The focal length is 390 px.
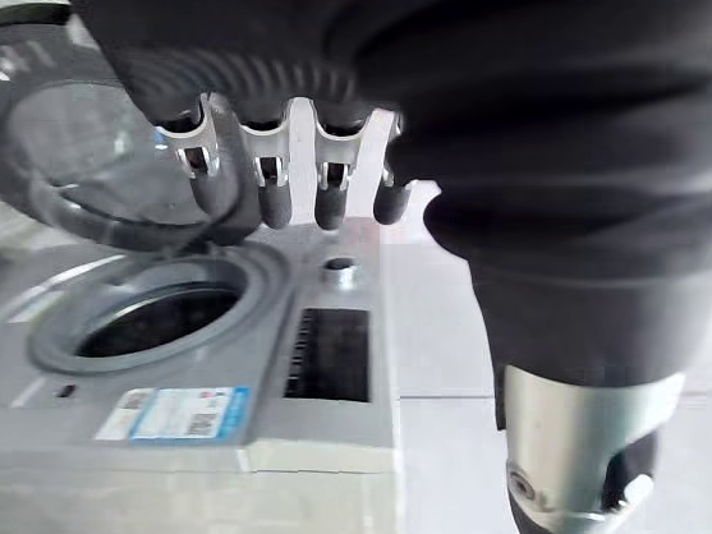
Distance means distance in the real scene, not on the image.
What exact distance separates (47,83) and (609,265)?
22.22 inches

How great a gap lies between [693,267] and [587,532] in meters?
0.097

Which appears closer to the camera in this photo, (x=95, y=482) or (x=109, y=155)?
(x=95, y=482)

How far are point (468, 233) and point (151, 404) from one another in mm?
378

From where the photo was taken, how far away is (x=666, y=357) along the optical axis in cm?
7.9

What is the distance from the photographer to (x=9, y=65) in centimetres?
39.4

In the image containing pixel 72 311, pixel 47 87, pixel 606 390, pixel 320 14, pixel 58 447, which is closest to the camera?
pixel 320 14

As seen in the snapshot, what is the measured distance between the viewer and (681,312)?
0.070 m

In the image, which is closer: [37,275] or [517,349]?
[517,349]

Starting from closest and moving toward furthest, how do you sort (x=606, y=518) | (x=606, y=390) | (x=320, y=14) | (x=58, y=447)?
(x=320, y=14), (x=606, y=390), (x=606, y=518), (x=58, y=447)

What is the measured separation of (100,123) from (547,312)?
0.606 m

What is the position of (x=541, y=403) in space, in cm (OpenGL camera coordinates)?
(4.4, -3.2, -9.1)

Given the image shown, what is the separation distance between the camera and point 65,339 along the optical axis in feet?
1.672

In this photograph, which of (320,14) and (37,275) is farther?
(37,275)

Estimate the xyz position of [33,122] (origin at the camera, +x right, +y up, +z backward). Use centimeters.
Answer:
(-39.3, 17.6, -46.4)

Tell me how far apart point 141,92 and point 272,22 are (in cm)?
3.9

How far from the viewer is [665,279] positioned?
0.066 metres

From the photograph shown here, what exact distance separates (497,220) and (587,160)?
1.6 centimetres

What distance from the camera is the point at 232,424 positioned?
12.67 inches

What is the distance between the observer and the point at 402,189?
0.613 ft

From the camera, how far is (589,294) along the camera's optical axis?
6.8 cm

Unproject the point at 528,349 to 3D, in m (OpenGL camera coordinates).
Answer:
(0.037, -0.018, -0.082)

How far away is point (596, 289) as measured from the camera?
67 millimetres
